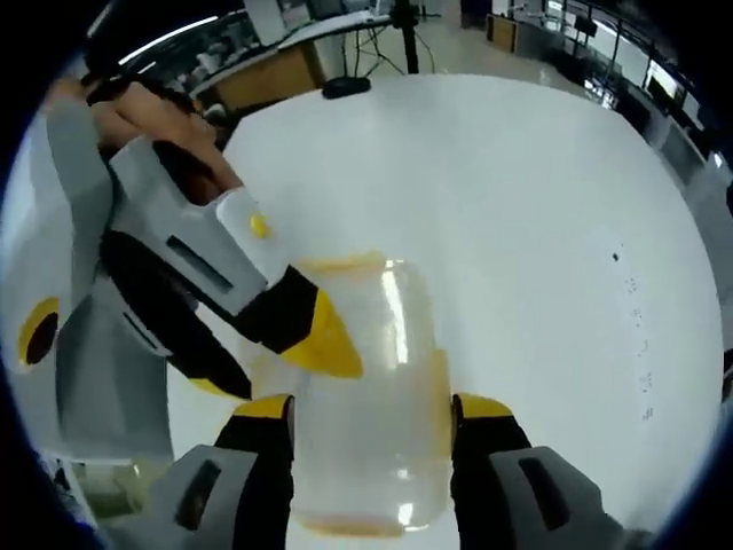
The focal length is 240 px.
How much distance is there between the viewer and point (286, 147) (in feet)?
1.094

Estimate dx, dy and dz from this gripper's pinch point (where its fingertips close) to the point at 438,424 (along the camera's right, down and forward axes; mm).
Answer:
(44, 62, 42)

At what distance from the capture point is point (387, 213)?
0.817ft

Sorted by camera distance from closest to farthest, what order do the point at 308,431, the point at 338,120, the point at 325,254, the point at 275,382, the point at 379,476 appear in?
the point at 379,476 → the point at 308,431 → the point at 275,382 → the point at 325,254 → the point at 338,120

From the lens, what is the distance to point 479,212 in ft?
0.768

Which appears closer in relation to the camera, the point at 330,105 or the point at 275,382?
the point at 275,382

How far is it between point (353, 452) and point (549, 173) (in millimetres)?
400

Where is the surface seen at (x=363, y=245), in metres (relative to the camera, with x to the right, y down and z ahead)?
(-0.007, -0.036, 0.240)

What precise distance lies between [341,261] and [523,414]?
22.5 centimetres

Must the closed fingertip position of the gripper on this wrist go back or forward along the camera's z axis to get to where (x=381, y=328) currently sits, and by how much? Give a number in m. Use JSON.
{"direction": "forward", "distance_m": 0.079}

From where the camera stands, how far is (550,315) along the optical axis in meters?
0.183

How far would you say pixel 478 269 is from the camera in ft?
0.695

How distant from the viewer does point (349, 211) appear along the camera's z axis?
0.258 meters

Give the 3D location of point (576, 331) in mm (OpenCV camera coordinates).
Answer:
(203, 49, 171)

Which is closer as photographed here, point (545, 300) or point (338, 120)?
point (545, 300)

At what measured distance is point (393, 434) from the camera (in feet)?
0.562

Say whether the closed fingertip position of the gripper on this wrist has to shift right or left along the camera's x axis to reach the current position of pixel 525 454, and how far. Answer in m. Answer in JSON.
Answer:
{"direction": "right", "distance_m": 0.034}

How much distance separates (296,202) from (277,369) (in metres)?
0.195

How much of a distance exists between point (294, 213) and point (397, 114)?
0.241 m

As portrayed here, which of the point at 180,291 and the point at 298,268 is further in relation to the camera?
the point at 298,268

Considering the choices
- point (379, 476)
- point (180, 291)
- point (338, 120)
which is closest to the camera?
point (180, 291)

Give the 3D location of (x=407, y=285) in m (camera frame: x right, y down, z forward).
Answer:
(0.033, 0.004, 0.217)

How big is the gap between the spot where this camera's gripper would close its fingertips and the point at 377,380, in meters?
0.069

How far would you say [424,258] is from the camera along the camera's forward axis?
0.225m

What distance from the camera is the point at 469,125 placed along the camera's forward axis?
294mm

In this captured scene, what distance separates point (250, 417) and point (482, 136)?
0.394m

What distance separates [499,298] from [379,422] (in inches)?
5.94
